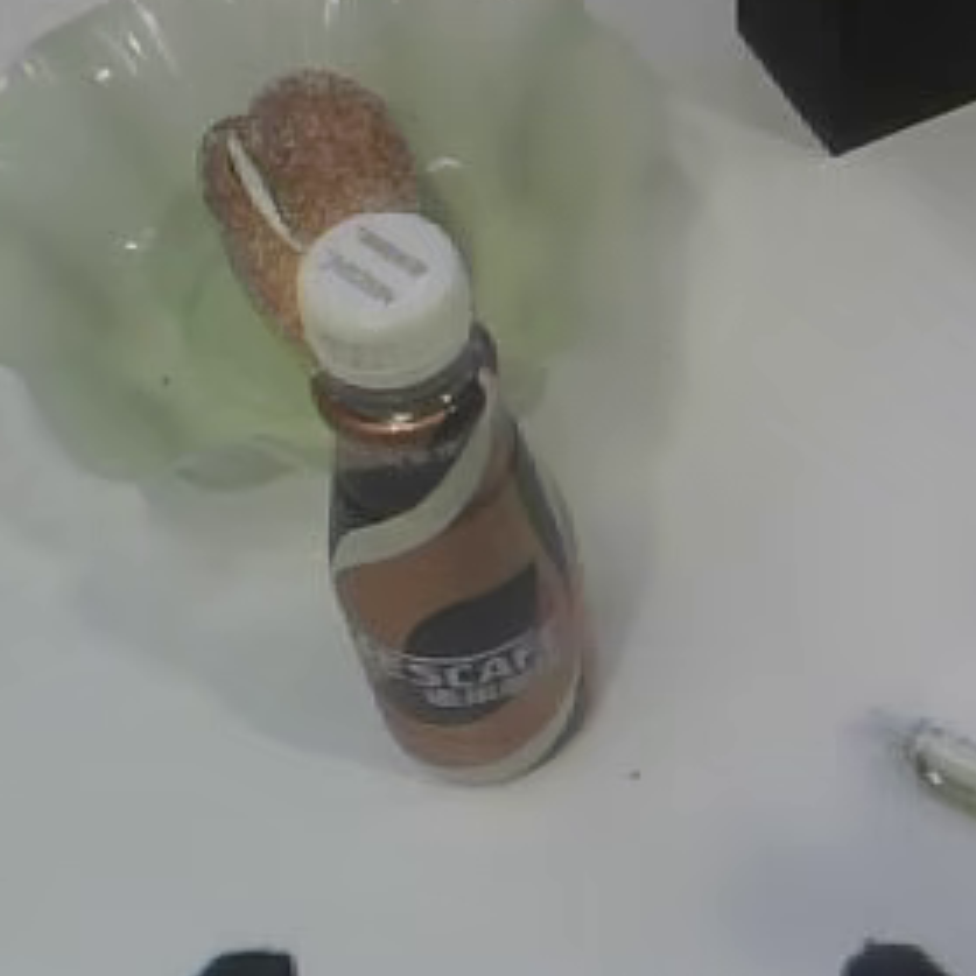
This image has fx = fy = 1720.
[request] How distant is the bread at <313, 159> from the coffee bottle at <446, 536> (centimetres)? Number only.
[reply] 17.2
